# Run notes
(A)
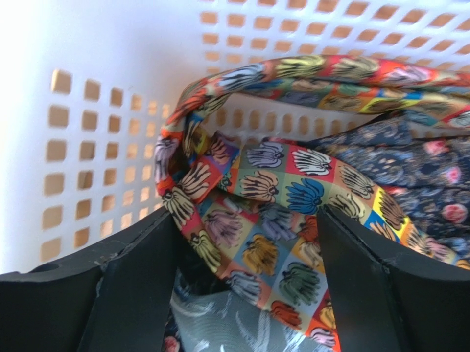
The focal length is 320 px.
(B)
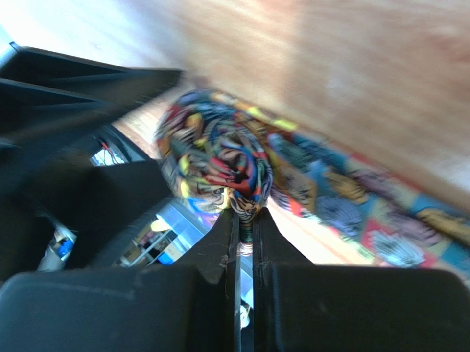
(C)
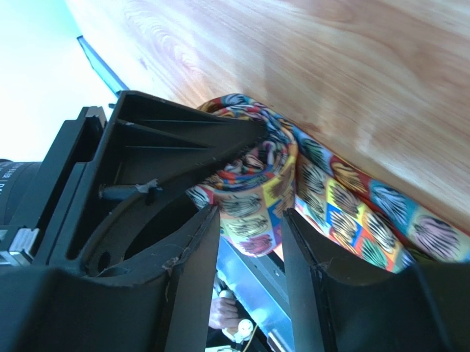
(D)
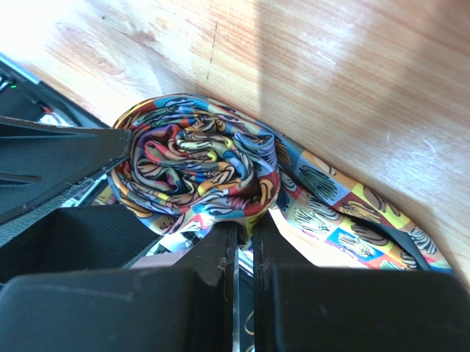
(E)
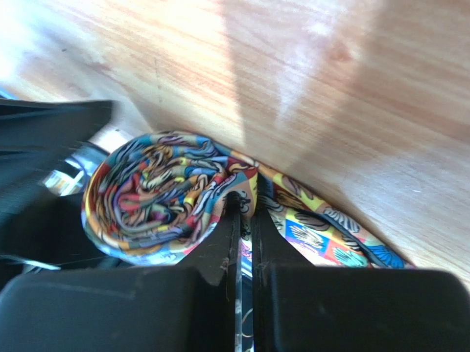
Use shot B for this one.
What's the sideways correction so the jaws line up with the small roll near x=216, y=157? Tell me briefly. About 1.3cm left.
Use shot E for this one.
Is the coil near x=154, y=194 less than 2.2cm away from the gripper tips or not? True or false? False.
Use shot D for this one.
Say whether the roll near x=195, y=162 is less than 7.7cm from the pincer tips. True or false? True.
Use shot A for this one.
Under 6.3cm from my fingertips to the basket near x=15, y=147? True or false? False.
